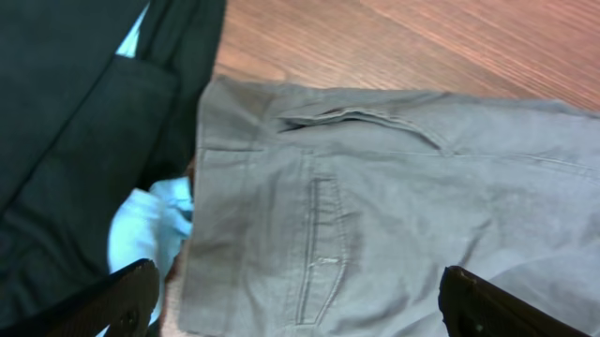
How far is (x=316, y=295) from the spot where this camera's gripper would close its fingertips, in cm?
18.9

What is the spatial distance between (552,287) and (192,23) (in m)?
0.43

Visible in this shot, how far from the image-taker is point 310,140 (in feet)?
0.90

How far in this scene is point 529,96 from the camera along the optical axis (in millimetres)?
311

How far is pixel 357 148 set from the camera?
28.1cm

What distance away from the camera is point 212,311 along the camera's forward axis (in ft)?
0.84

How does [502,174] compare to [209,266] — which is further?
[502,174]

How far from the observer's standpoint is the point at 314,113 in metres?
0.27

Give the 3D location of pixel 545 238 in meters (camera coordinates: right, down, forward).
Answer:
(0.251, 0.071, 0.309)

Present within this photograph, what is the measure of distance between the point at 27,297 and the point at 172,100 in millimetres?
175

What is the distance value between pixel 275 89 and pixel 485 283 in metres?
0.23

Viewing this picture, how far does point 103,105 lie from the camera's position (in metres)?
0.22

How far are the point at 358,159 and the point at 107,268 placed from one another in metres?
0.22

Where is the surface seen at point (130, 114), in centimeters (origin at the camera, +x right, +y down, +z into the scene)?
(-12.7, -4.1, 22.6)

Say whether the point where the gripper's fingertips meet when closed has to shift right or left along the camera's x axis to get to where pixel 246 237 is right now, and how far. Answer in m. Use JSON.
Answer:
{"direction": "left", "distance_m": 0.047}

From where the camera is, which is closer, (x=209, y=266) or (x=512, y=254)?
(x=209, y=266)

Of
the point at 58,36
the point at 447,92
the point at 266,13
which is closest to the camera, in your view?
the point at 58,36

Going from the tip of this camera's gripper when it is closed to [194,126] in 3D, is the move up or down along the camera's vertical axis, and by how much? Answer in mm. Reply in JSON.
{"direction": "up", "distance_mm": 69}

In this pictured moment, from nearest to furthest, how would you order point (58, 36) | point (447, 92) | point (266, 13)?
point (58, 36)
point (266, 13)
point (447, 92)

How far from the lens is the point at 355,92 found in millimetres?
281

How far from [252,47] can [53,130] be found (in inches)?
6.46

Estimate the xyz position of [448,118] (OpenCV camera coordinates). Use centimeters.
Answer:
(13.9, -4.8, 28.6)

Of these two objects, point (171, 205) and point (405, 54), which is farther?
point (405, 54)

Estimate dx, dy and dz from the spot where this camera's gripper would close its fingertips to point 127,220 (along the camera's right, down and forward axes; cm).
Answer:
(-12.2, 0.3, 12.0)

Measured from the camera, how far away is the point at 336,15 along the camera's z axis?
27.8 cm

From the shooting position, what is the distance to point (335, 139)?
0.28 metres

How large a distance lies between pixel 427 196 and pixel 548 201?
0.14m
